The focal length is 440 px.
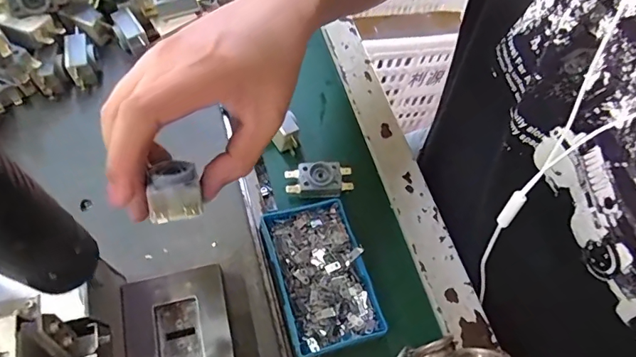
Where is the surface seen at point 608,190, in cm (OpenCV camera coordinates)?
(16.3, 0.7, 24.9)

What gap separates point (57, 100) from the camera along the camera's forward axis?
38.8cm

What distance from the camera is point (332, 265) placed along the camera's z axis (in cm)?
35.9

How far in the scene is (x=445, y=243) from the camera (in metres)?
0.388

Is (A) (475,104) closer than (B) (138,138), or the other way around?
(B) (138,138)

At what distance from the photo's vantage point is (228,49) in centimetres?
21.7

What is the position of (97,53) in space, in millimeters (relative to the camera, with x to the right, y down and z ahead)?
(-199, -112, 400)

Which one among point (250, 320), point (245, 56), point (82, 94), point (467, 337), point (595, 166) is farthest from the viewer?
point (82, 94)

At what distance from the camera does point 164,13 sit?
0.402 m

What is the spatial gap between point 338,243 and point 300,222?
0.037m

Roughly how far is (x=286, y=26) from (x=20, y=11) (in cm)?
26.0

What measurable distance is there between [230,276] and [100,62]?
0.753 feet

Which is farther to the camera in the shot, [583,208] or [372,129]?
[372,129]

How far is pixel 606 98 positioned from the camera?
24.7cm

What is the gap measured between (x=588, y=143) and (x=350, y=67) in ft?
0.862

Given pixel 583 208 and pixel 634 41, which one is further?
pixel 583 208

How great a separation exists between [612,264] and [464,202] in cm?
13.6

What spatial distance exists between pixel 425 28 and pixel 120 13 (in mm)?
835

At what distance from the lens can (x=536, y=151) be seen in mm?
300

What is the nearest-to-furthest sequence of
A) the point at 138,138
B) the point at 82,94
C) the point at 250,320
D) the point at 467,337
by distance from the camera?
the point at 138,138
the point at 250,320
the point at 467,337
the point at 82,94

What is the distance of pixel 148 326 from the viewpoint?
11.50 inches

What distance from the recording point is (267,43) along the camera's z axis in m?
0.231

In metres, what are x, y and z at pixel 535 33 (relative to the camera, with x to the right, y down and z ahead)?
(0.140, -0.093, 0.287)
